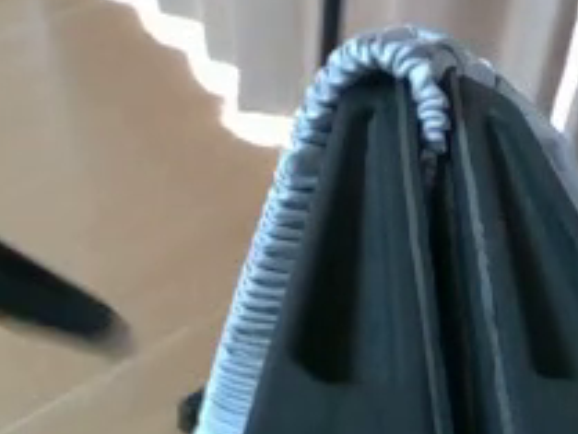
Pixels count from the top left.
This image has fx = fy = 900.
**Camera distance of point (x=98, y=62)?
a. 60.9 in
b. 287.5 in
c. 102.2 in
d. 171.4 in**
a. 60.9 in

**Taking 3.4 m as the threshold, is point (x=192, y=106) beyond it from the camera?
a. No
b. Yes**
a. No

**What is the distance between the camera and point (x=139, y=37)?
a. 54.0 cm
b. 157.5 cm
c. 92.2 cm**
b. 157.5 cm

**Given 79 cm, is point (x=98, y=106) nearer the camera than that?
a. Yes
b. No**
b. No

